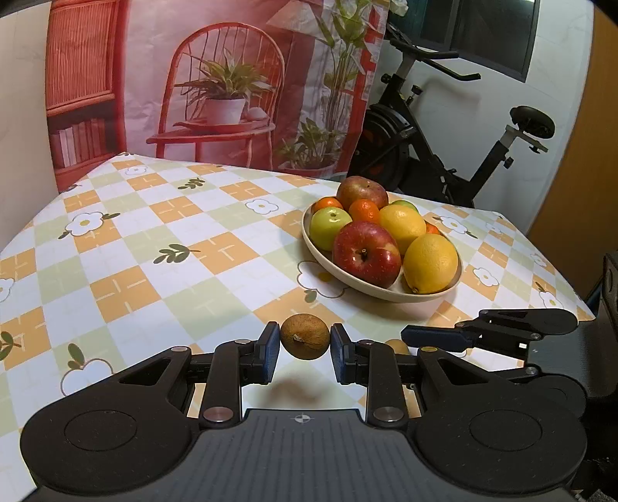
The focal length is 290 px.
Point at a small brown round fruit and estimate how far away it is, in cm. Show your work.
Pixel: (304, 336)
Edges: (305, 313), (305, 360)
Apparent size = 360 - 313 = 47 px
Actual size ~ 2.5 cm
Depth = focal length * actual size / apparent size = 290 * 2.5 / 47 = 15.4 cm
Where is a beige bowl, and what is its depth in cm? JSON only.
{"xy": [347, 281], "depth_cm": 25.8}
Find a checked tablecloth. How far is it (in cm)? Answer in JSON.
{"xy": [154, 251], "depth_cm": 27.2}
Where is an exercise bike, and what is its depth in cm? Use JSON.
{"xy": [421, 143], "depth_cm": 117.6}
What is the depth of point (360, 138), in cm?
137.2
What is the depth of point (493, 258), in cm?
38.9
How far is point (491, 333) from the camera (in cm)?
17.1
